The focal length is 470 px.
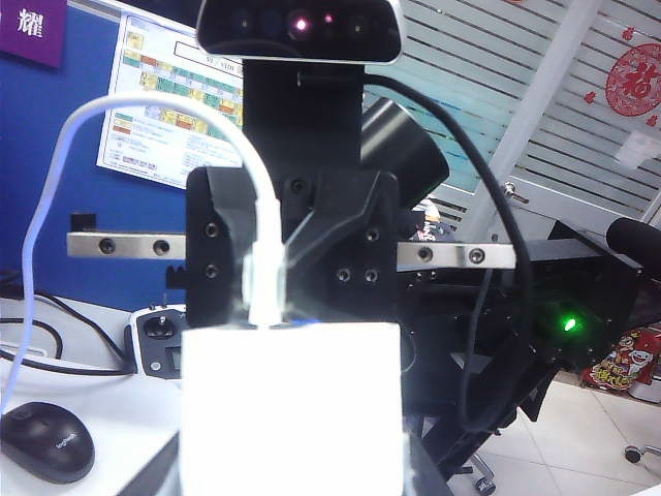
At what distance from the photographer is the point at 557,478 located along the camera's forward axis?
174.2 centimetres

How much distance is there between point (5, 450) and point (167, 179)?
37.5cm

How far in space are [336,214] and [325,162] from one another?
0.046m

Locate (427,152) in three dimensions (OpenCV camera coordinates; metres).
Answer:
(0.047, -0.052, 0.253)

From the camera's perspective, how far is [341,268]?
169 mm

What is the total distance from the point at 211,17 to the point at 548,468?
2.030 meters

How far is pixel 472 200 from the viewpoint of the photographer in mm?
2087

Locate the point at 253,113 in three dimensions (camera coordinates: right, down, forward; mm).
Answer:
(-34, -54, 185)

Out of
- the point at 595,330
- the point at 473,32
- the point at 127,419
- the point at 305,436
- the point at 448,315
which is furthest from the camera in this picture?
the point at 473,32

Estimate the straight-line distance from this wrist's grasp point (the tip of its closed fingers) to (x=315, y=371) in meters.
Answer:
0.019

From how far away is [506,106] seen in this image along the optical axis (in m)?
1.816

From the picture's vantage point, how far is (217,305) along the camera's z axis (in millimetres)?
165

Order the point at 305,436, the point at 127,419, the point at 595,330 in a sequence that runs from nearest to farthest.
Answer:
1. the point at 305,436
2. the point at 595,330
3. the point at 127,419

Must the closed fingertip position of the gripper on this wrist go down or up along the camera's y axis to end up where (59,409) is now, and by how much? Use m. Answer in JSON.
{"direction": "down", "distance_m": 0.133}

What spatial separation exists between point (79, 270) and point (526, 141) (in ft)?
5.530

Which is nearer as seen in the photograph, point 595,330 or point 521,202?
point 595,330

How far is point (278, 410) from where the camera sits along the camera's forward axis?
0.085m

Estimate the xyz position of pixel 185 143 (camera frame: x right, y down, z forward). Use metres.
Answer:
(-0.213, -0.147, 0.651)

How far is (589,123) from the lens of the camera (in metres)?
1.859

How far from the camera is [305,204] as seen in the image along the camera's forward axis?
18.5 centimetres

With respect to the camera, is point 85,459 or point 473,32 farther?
point 473,32

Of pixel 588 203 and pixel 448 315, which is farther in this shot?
pixel 588 203

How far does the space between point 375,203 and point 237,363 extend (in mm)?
91

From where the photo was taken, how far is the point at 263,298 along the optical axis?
10.6 cm

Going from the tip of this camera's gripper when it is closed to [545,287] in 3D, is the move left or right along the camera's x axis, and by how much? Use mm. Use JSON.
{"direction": "right", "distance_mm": 177}

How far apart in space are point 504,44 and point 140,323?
5.251ft

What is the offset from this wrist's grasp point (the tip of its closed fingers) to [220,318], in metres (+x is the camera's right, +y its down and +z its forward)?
(-0.033, -0.013, 0.071)
